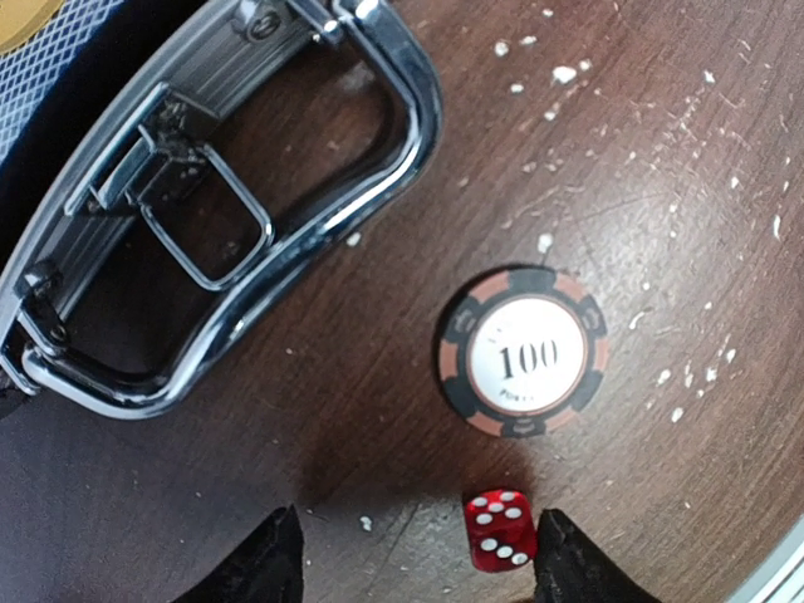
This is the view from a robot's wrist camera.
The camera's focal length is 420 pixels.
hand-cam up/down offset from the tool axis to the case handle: Up: 8.4 centimeters
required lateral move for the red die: Right
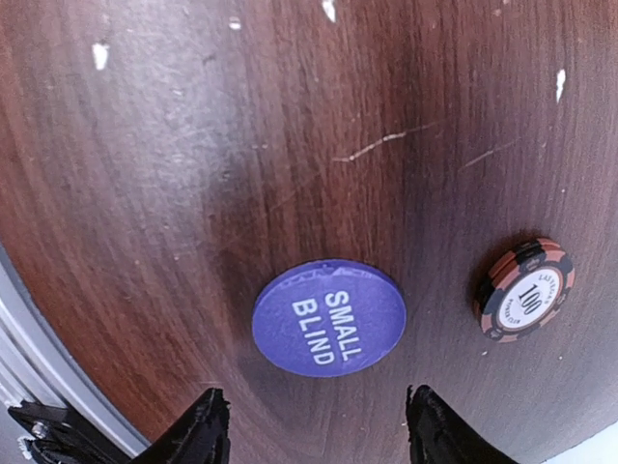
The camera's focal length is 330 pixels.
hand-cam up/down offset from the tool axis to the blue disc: Up: 2.6 centimeters
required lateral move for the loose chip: Right
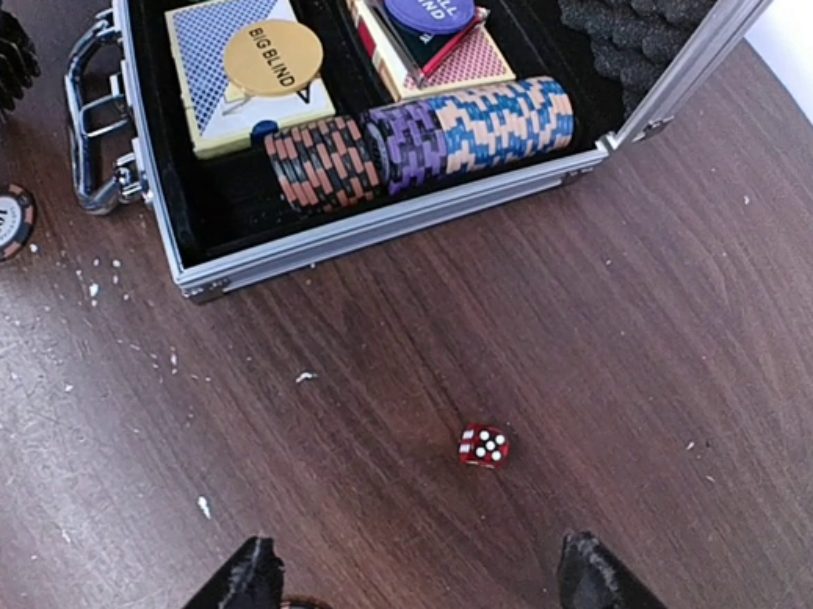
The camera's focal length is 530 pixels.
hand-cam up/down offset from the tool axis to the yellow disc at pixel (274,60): Up: 8.9 centimeters
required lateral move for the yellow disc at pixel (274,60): Left
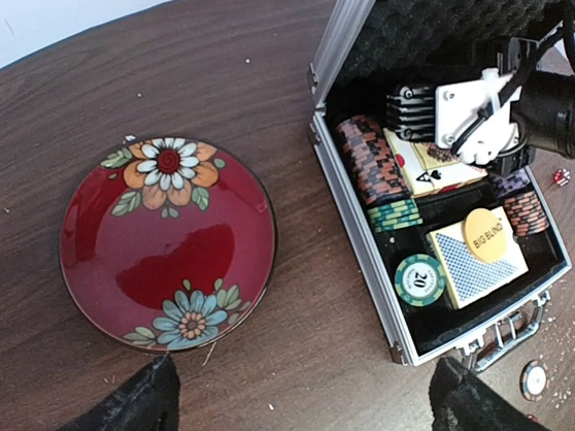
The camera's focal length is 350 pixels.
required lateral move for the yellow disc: Right
